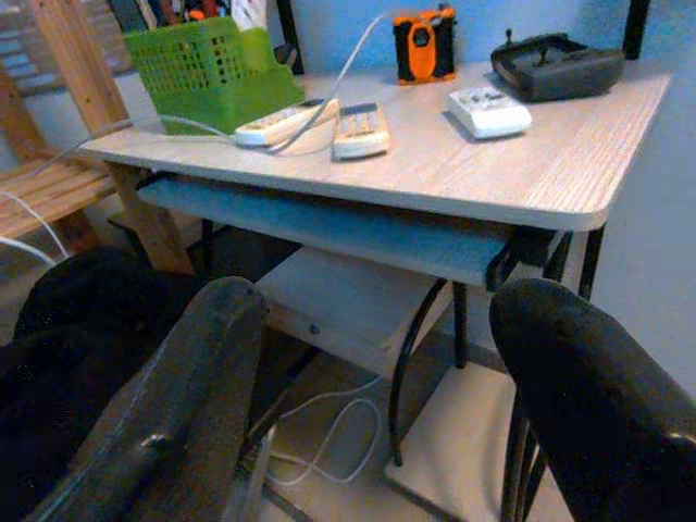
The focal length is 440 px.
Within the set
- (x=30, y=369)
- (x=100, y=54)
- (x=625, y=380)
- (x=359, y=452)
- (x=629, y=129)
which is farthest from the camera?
(x=359, y=452)

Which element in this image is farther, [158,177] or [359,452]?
[359,452]

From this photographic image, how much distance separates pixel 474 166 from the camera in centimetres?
32.7

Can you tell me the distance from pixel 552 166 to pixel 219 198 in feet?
1.273

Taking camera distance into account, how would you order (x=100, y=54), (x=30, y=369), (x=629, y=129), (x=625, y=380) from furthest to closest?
(x=100, y=54), (x=30, y=369), (x=629, y=129), (x=625, y=380)

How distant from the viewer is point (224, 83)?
505mm

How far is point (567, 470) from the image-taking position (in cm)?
7.4

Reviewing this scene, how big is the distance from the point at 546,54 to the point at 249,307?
0.483 metres

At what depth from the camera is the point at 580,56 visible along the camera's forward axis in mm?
409

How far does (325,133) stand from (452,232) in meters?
0.185

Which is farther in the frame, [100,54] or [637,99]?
[100,54]

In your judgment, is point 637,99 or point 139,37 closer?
point 637,99

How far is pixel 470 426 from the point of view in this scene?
85.8 centimetres

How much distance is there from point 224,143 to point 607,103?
0.394 m

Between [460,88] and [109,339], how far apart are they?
19.17 inches

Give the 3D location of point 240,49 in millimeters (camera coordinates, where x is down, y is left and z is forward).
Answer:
(-244, 124, 512)

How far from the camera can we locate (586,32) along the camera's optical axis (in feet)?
1.779

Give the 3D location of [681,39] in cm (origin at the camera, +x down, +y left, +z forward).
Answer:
(-24.6, -37.6, 49.4)

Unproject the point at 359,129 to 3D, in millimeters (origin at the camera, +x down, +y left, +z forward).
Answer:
(-113, -11, 388)

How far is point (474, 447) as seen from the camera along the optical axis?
0.824m

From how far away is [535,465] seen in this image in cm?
72.8

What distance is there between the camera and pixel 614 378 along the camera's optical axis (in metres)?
0.064

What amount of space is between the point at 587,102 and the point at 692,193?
283 millimetres
